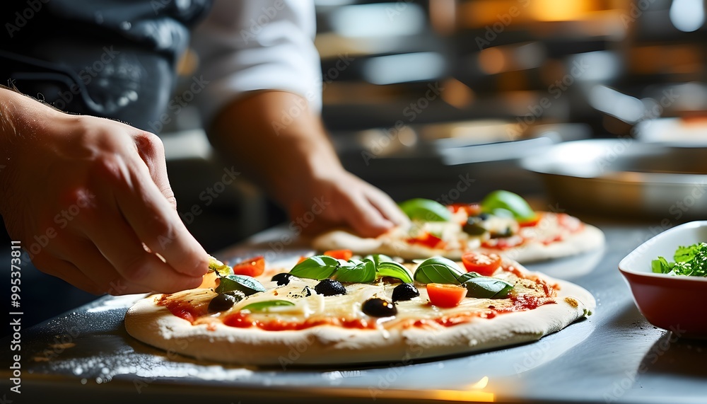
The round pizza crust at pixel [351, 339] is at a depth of 61.0 cm.
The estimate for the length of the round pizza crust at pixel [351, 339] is 27.0 cm.
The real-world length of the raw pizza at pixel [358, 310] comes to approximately 29.0 cm.
